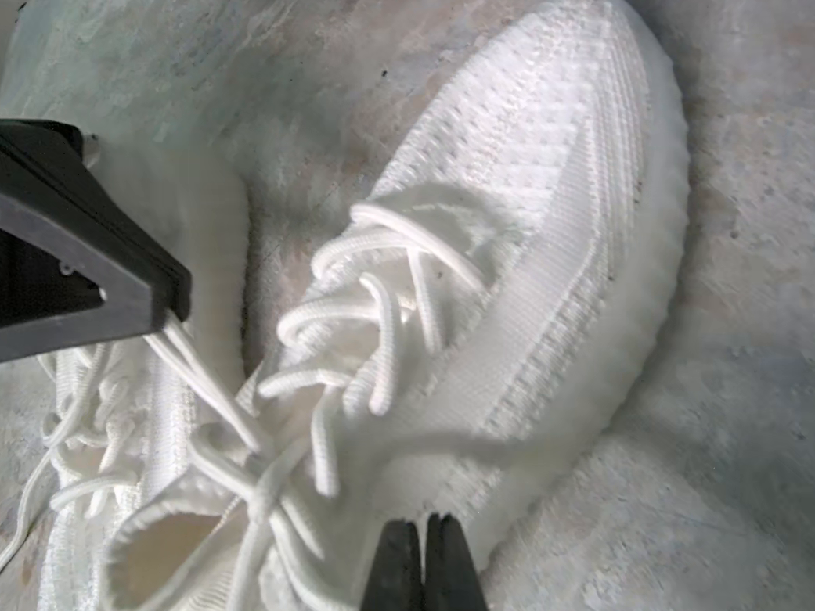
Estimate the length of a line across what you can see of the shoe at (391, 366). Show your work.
True size: about 8.1 cm
Opposite edges: (313, 279), (524, 513)
Size in the image = sqrt((524 - 313)^2 + (513 - 279)^2) = 315 px
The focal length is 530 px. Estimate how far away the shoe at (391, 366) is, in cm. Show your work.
Depth = focal length * true size / size in the image = 530 * 8.1 / 315 = 13.6 cm
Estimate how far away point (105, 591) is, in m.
0.12
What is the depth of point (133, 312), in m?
0.14
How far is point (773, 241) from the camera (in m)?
0.14
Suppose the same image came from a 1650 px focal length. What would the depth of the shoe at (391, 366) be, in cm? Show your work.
Depth = focal length * true size / size in the image = 1650 * 8.1 / 315 = 42.4 cm
